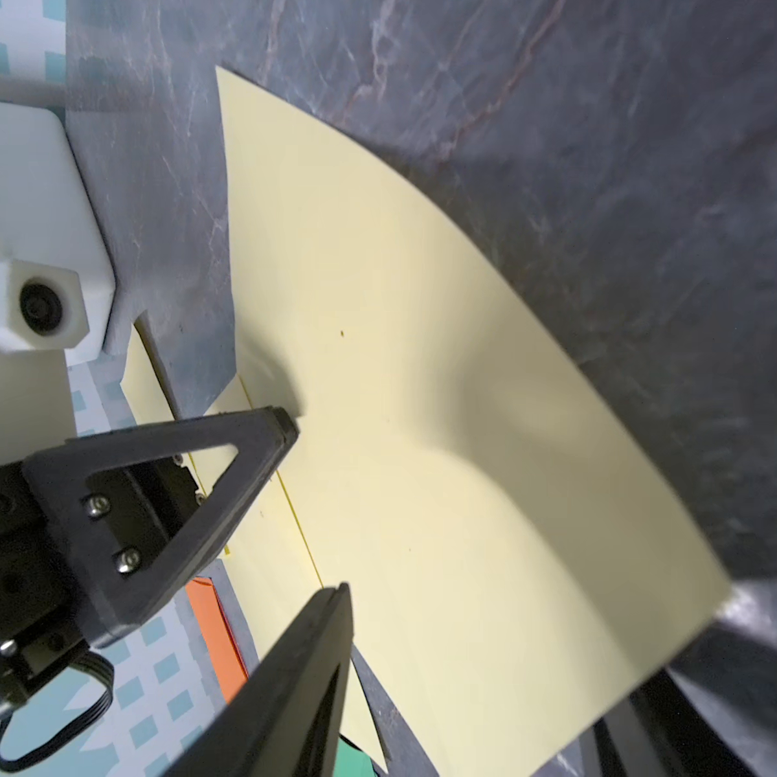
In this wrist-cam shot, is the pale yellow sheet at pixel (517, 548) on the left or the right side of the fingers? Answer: Going by the photo, right.
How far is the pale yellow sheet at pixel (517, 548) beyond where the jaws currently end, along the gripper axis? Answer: 17 millimetres in the pointing direction.
